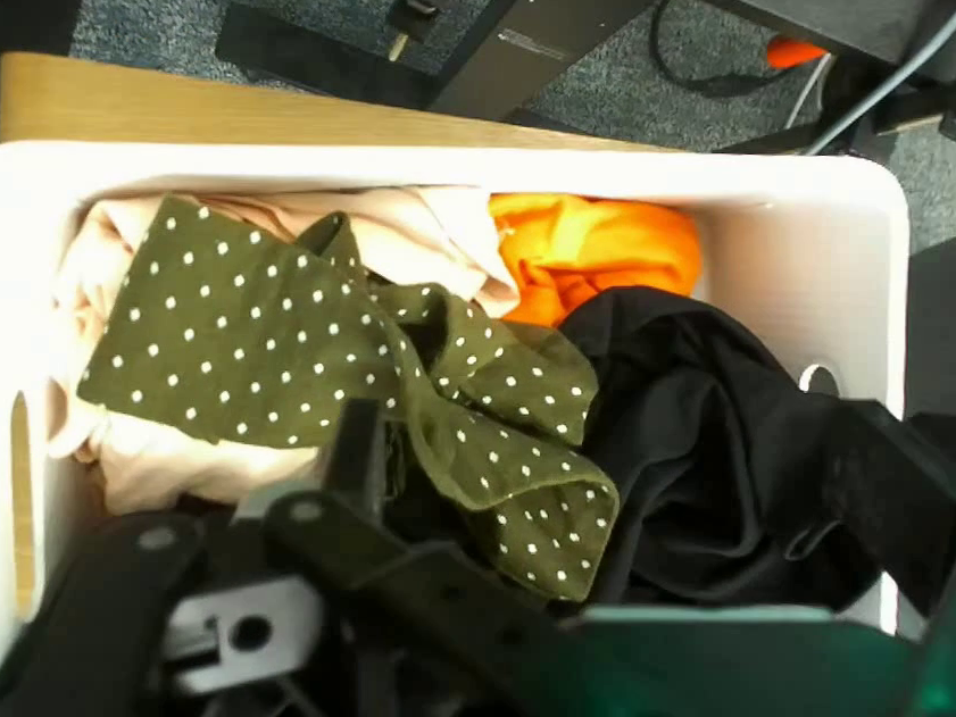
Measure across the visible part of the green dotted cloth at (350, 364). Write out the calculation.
Real span ≈ 21.8 cm
Endpoints: (129, 271), (601, 471)
Apparent span = √((601 − 129)² + (471 − 271)²) = 513 px
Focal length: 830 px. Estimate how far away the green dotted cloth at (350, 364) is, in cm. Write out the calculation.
Distance from the camera = focal length × real span ÷ apparent span = 830 × 21.8 ÷ 513 = 35.3 cm
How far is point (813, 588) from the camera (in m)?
0.404
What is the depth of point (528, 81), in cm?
78.2
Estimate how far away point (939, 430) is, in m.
0.587
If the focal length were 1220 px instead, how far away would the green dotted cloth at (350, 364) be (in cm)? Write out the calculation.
Distance from the camera = focal length × real span ÷ apparent span = 1220 × 21.8 ÷ 513 = 51.8 cm
